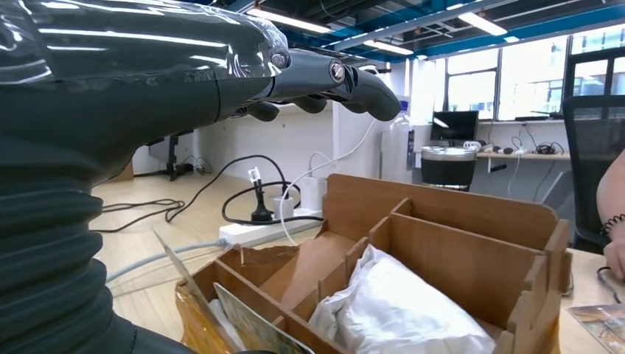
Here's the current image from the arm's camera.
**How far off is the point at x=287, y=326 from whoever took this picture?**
7 inches.

